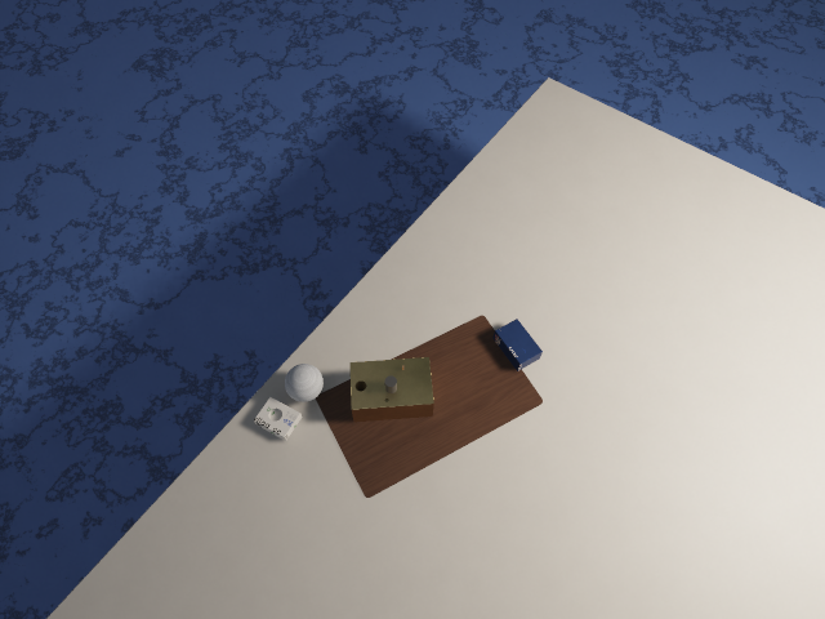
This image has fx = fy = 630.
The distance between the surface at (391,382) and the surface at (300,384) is 16 cm.
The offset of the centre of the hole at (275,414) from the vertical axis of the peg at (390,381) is 20 cm.
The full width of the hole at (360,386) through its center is 2 cm.
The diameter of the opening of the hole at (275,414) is 2 cm.
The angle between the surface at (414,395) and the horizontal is 0 degrees.
